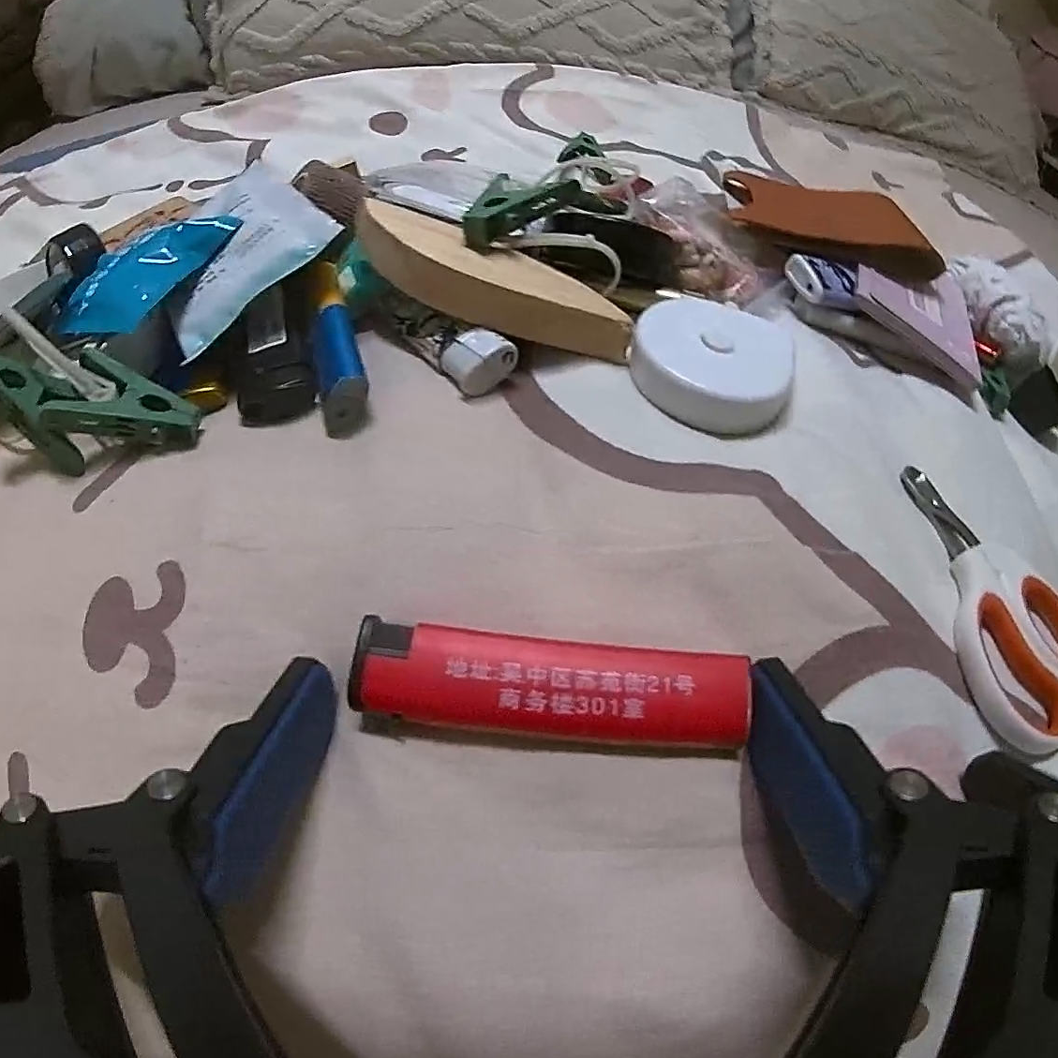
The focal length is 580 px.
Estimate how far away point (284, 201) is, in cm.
17.2
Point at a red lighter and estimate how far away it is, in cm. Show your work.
Position in the image: (425, 674)
Endpoints: (545, 735), (555, 640)
Apparent span = sqrt((555 - 545)^2 + (735 - 640)^2) = 96 px
True span ≈ 1.8 cm
Distance = focal length * true span / apparent span = 580 * 1.8 / 96 = 10.9 cm
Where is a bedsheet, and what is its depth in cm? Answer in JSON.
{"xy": [468, 911], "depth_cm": 8.0}
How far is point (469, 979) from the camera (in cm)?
7.2
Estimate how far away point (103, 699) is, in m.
0.095
